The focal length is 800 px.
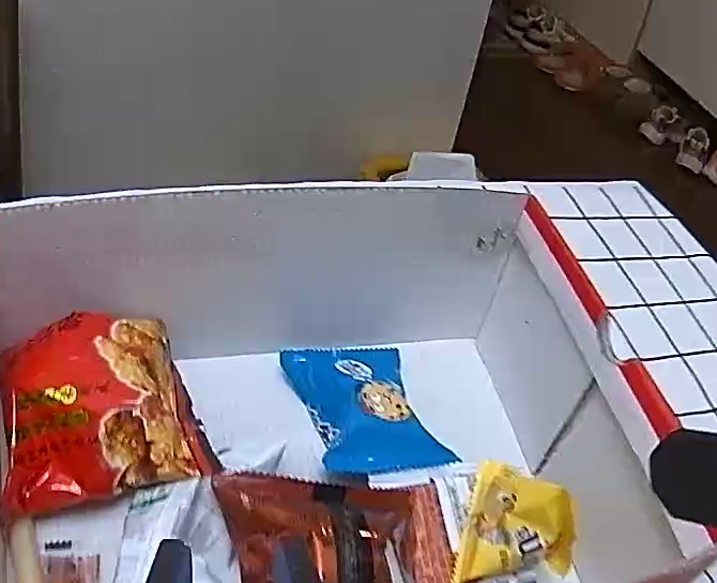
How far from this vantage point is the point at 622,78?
8.462ft

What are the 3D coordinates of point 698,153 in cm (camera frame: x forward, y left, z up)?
(237.9, -109.3, 45.0)

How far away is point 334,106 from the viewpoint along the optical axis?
1.356 metres

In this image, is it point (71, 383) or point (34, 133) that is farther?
point (34, 133)

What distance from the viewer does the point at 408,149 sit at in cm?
148.8

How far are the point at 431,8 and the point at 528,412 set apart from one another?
1.016m

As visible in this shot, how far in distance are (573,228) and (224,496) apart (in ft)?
1.250

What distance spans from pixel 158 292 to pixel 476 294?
0.180 meters

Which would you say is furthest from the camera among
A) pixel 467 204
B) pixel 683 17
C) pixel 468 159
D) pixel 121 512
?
pixel 683 17

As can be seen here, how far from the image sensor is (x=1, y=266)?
346 millimetres

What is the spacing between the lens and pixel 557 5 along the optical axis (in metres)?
2.934

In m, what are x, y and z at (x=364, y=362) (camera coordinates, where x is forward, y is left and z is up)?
(0.430, -0.003, -0.038)

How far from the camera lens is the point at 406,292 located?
0.441 meters

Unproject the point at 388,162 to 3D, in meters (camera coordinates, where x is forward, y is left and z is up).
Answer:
(1.478, -0.059, 0.239)

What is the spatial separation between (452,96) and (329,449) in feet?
3.813

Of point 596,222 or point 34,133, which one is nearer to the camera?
point 596,222

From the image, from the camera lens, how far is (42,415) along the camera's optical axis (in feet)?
1.054

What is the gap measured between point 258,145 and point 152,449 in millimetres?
1077

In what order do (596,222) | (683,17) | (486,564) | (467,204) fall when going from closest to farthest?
(486,564) → (467,204) → (596,222) → (683,17)

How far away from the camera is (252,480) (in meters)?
0.325

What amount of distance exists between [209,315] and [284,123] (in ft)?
3.212

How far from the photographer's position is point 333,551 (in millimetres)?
297

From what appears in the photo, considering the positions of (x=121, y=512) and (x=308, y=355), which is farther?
(x=308, y=355)
